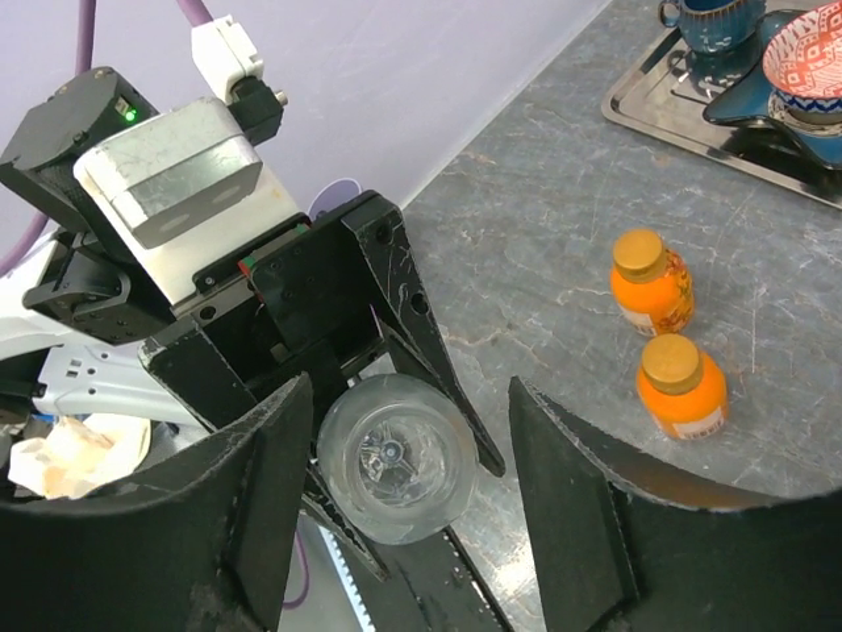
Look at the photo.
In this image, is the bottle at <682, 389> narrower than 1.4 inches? No.
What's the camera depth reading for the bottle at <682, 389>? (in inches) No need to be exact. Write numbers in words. Fourteen inches.
